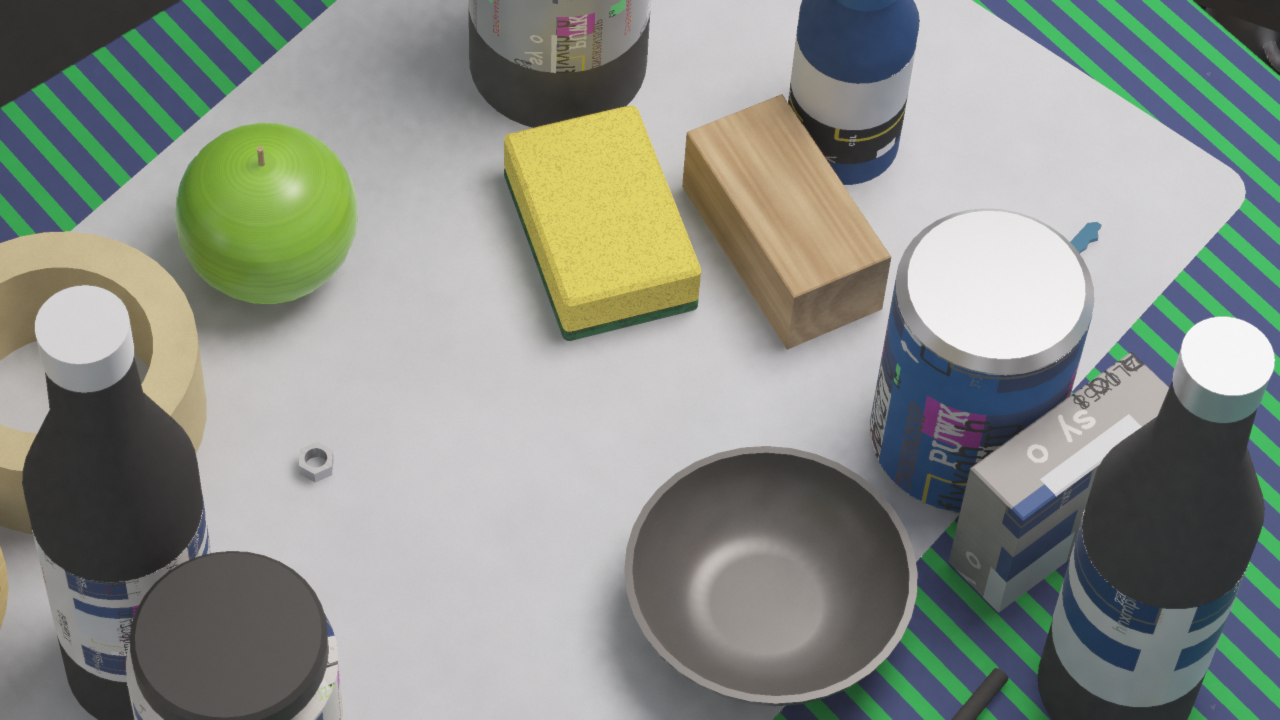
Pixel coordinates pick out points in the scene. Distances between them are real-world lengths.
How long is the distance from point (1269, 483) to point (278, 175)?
40.9cm

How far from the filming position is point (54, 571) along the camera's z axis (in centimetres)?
115.9

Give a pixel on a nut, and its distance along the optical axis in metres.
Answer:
(312, 453), 1.310 metres

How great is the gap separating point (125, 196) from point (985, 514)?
386 millimetres

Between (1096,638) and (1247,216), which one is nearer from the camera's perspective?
(1096,638)

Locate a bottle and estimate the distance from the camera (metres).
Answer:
(1163, 542), 1.133 metres

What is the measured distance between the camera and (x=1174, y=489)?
1.119m

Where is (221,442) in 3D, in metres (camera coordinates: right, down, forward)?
(-0.165, 0.032, 1.315)

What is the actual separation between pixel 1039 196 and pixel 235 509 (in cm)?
36.1

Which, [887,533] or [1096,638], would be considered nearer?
[1096,638]

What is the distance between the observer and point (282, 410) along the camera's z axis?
1.324 metres

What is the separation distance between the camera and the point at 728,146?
135.4 centimetres

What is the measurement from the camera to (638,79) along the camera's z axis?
1408mm

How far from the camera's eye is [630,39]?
4.506ft

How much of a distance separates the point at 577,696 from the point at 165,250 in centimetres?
26.3

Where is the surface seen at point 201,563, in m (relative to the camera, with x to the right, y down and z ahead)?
(-0.150, 0.069, 1.140)

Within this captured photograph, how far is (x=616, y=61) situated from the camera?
1.377 meters

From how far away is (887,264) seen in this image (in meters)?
1.331
